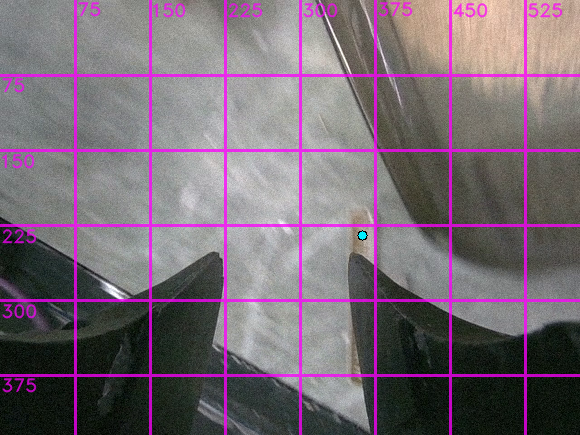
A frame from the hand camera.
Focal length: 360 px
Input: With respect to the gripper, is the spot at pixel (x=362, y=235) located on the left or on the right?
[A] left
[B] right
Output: [B]
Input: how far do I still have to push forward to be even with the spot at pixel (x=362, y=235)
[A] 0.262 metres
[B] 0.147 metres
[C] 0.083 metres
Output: [C]
